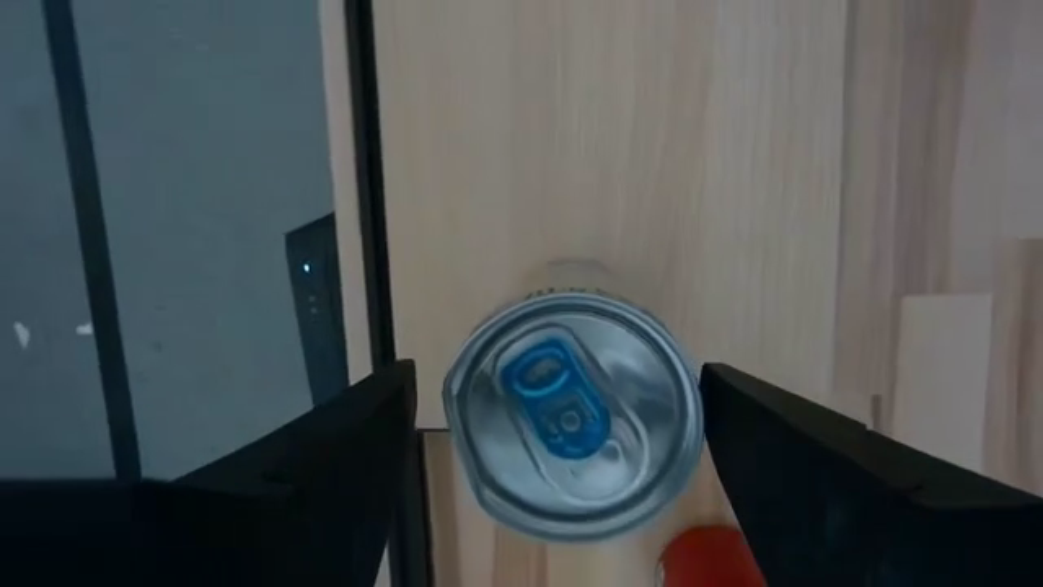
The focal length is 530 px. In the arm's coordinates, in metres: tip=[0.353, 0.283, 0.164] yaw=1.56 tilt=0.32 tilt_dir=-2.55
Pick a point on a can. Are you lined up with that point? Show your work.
Can: at (571, 392)
Spot straight below the gripper: (573, 391)
Offset right in the picture ~ 0.000 m
Offset up in the picture ~ 0.001 m
Picture right, in the arm's axes = (cos(yaw), sin(yaw)) = (cos(1.56), sin(1.56)) = (0.011, 1.000)
Picture up, in the arm's axes = (-sin(yaw), cos(yaw)) = (-1.000, 0.011)
Move = offset right * picture right + offset up * picture up = 0.000 * (0.011, 1.000) + 0.001 * (-1.000, 0.011) = (-0.001, 0.000) m
New position = tip + move = (0.353, 0.283) + (-0.001, 0.000) = (0.352, 0.283) m
Distance to move = sqrt((-0.001)**2 + 0.000**2) = 0.001 m
Lined up (within 0.02 m)? 0.001 < 0.02, so yes
